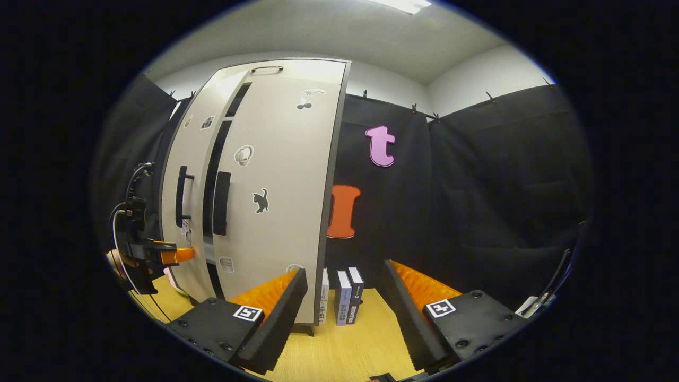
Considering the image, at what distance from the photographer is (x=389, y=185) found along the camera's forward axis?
974 millimetres

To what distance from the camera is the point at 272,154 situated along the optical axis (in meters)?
0.374

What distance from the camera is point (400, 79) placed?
5.611 ft

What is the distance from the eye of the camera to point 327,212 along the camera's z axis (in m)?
0.402

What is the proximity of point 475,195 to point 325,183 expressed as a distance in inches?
34.57

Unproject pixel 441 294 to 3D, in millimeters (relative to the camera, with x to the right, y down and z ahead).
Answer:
(63, 70, 73)

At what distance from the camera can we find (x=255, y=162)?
1.188 feet

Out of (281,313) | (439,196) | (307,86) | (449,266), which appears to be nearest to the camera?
(281,313)

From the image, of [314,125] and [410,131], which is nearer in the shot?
[314,125]

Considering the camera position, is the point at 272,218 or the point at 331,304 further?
the point at 331,304

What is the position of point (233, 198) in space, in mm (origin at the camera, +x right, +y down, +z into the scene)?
(-257, 8, 348)

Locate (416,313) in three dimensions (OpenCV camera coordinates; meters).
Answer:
(0.040, 0.071, 0.062)

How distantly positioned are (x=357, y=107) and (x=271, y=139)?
33.79 inches

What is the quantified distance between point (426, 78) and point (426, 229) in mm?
2432

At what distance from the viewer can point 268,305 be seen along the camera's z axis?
0.077 metres

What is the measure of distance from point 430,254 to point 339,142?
97.8cm

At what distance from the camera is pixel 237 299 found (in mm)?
75

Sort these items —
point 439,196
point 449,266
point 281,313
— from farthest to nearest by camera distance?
point 439,196
point 449,266
point 281,313

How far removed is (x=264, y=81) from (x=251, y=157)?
0.311 metres

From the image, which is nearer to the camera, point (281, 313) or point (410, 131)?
point (281, 313)

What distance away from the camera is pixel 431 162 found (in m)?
1.038

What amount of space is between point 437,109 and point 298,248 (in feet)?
7.477

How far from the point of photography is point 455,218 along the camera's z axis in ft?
2.763
